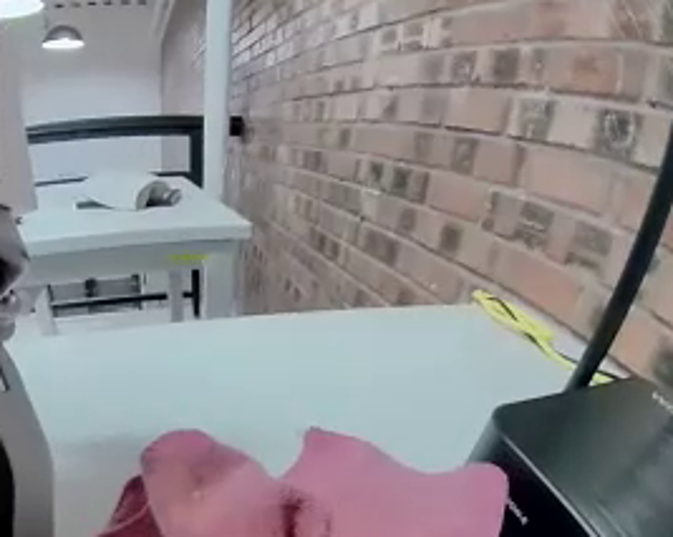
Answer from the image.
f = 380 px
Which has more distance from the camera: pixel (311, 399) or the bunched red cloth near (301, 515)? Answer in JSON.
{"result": "pixel (311, 399)"}
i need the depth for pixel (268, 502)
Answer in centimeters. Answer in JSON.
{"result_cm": 9}
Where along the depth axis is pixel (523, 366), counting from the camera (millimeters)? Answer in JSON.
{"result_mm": 311}
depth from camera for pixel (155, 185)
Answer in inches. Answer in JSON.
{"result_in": 29}
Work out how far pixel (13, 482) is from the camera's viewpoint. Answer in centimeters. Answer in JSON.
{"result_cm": 7}
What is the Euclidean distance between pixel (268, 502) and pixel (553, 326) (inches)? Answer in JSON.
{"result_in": 17}
